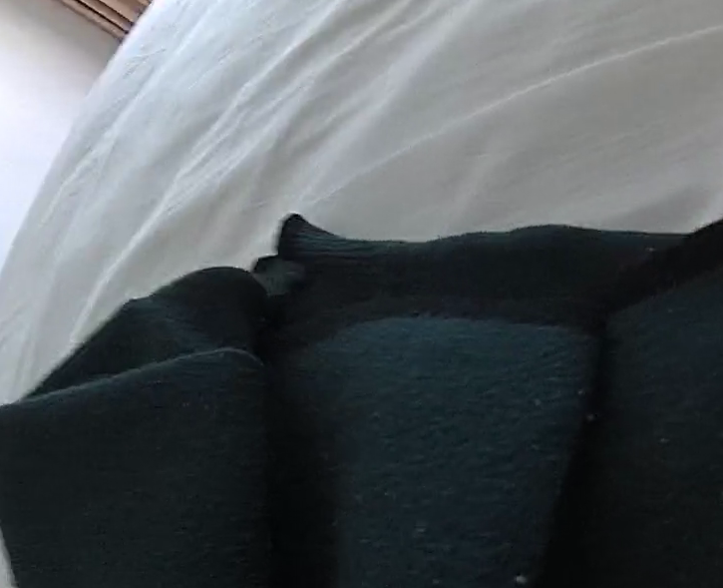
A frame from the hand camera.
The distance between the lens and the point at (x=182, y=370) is 14.4 centimetres.
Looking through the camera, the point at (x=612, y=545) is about 10.7 centimetres away.
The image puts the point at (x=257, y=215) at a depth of 30.5 centimetres.
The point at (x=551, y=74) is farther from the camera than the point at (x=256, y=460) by 8.7 centimetres.
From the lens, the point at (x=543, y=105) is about 21.5 centimetres away.
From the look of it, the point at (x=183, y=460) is 13.3 centimetres from the camera.
